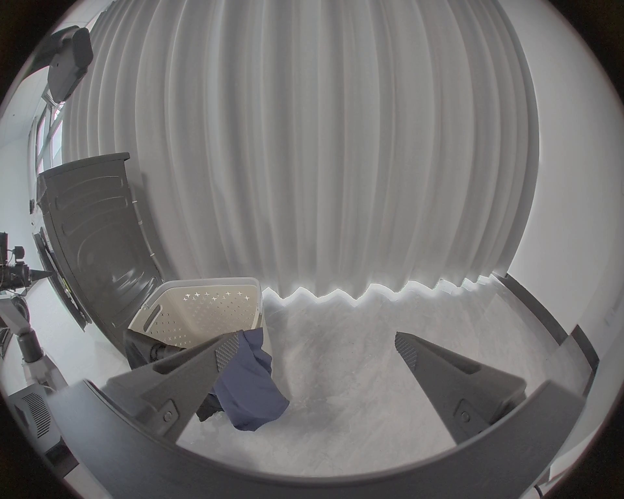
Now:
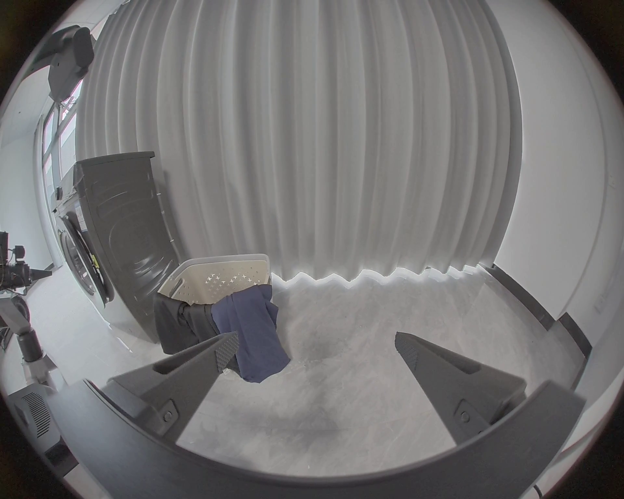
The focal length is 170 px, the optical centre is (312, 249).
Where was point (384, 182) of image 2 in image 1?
[400, 184]
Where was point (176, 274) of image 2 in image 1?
[152, 300]
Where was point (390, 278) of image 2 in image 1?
[401, 293]
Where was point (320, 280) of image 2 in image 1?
[323, 297]
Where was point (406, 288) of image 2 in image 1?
[419, 305]
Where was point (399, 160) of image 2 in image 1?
[418, 159]
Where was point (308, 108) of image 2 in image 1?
[310, 93]
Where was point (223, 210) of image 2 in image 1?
[209, 217]
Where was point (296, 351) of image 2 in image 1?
[296, 388]
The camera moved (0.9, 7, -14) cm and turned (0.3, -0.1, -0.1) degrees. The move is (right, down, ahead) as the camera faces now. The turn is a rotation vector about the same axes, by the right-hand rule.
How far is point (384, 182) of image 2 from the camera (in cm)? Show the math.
In image 1: (400, 184)
Lens distortion: too large to triangulate
Depth by eye ~ 80.9 cm
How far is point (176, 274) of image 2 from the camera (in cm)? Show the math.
In image 1: (152, 300)
Lens distortion: too large to triangulate
Depth by eye ~ 53.6 cm
